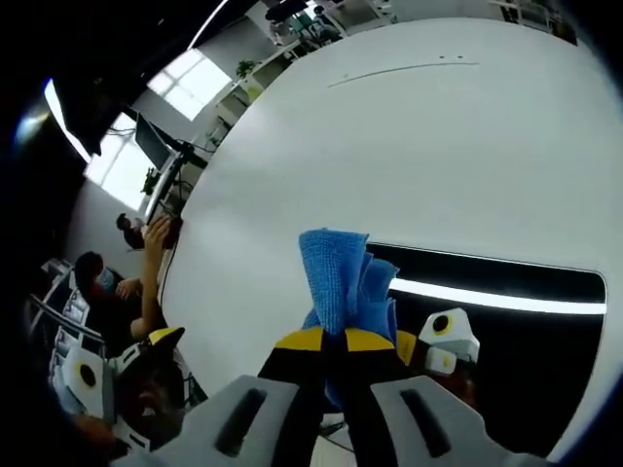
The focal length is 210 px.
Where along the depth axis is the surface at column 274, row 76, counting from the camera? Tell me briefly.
The camera is separated from the surface at column 274, row 76 by 105.0in.
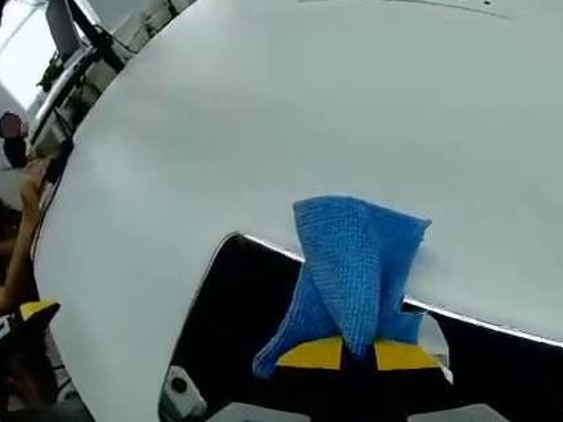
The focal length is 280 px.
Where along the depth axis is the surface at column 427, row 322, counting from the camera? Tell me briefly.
The camera is separated from the surface at column 427, row 322 by 4.4in.
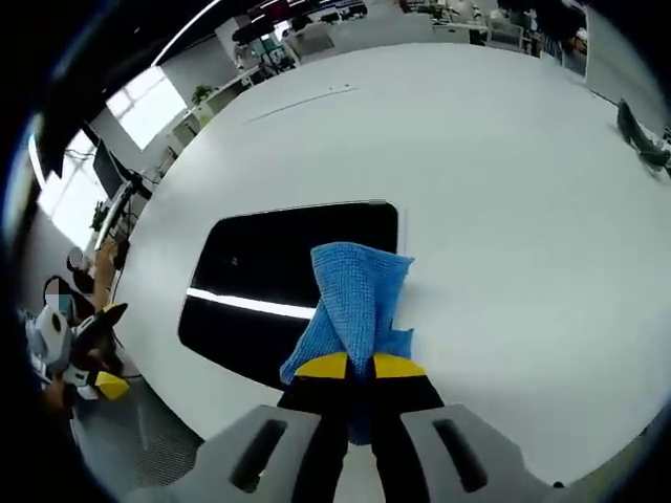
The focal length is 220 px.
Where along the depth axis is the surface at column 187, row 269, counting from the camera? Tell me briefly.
The camera is separated from the surface at column 187, row 269 by 9.3in.
